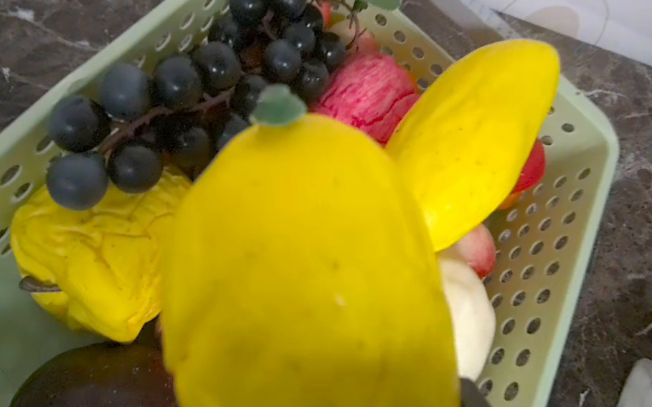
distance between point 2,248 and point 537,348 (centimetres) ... 22.2
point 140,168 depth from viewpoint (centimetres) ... 16.4
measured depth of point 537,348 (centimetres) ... 21.3
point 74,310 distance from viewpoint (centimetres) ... 18.5
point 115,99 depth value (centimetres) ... 16.1
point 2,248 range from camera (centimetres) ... 19.4
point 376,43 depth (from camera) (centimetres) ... 28.2
